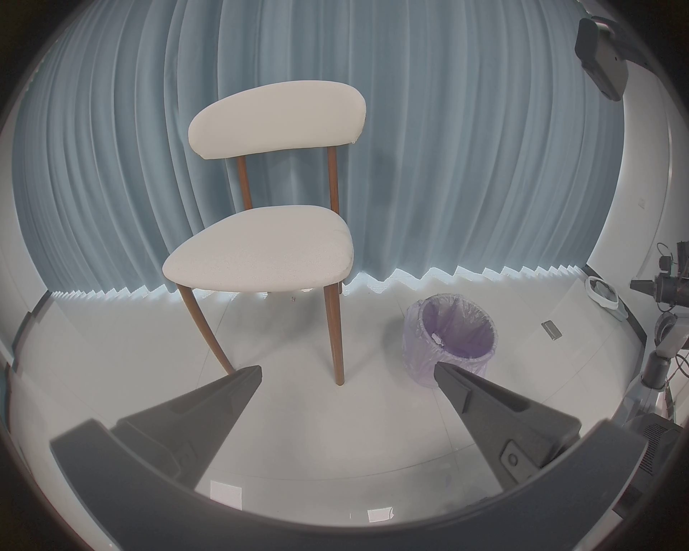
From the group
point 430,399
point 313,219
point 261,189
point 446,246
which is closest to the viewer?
point 313,219

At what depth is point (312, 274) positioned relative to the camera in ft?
0.886

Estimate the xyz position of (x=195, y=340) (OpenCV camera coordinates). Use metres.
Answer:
(-0.639, 0.277, 0.638)

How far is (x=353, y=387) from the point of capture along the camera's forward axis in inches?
22.62

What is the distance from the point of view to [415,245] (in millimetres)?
871

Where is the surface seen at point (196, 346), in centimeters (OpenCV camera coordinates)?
(-61.5, 29.3, 61.3)

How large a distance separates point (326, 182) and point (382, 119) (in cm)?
30.5

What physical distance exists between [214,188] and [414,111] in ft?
2.558

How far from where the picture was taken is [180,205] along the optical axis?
1.830 ft

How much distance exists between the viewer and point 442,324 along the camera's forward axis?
57.5 cm

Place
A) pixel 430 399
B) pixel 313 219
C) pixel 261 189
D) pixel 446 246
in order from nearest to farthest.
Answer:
1. pixel 313 219
2. pixel 430 399
3. pixel 261 189
4. pixel 446 246

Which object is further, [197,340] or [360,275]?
[360,275]

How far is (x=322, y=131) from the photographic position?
404 millimetres

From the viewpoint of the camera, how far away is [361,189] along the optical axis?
0.664m

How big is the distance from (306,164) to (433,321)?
2.249ft

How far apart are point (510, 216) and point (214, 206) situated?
1.363 m

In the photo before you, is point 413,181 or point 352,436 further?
point 413,181

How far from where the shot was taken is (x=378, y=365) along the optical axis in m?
0.635

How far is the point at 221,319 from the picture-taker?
83.1cm

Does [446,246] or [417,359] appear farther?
[446,246]

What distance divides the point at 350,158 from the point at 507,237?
0.908 m

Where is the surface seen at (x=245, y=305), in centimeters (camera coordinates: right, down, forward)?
(-52.4, 15.5, 90.4)

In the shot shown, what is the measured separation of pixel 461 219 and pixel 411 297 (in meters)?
0.460
